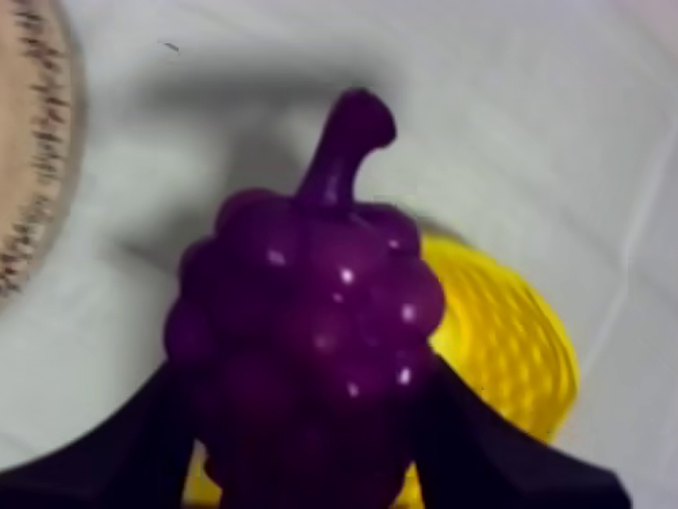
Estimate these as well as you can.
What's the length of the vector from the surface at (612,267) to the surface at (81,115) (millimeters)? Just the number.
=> 419
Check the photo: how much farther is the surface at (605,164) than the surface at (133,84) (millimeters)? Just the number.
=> 75
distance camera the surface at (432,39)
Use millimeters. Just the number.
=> 350
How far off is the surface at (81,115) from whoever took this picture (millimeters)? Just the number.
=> 307
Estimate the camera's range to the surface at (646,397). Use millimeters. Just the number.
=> 422
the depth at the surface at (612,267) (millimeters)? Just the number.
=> 398
